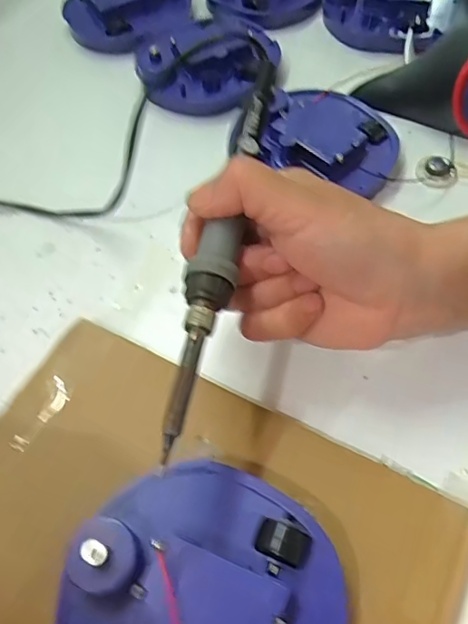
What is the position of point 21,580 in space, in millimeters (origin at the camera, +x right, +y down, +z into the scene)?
(-92, 116, 219)

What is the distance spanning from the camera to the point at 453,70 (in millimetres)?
343

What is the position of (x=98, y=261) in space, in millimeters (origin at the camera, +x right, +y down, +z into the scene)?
(-85, -32, 319)

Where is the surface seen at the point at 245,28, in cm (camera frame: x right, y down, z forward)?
(0.9, -23.0, 41.7)

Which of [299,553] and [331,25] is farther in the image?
[331,25]

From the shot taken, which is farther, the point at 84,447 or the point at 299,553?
the point at 84,447

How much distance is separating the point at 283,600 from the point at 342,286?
124 mm

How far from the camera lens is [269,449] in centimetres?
24.5

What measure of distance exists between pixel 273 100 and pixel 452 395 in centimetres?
22.5

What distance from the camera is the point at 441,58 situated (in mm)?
351

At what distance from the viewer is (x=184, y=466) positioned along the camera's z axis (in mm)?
225

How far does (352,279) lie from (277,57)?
27.2cm

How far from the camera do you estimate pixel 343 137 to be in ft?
1.09

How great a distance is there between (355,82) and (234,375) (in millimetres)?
253

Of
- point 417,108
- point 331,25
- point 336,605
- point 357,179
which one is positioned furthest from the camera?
point 331,25

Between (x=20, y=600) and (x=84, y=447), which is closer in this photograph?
(x=20, y=600)

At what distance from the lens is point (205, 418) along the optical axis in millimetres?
256

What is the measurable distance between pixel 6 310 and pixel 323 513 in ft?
0.69

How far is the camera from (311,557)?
20.8cm

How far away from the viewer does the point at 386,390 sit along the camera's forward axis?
267 mm

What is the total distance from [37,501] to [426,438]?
0.19 metres

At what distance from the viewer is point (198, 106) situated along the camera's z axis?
0.38 meters

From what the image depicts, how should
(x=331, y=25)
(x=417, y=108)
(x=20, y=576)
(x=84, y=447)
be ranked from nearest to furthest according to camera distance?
(x=20, y=576), (x=84, y=447), (x=417, y=108), (x=331, y=25)
